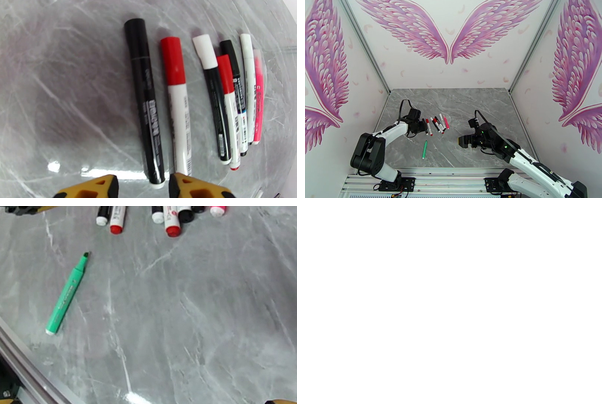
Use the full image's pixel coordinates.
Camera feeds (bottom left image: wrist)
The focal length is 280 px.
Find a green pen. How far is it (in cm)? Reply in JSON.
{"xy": [66, 295], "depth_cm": 36.2}
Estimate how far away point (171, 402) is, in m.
0.257
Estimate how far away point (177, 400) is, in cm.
25.4
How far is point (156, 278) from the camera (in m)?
0.305
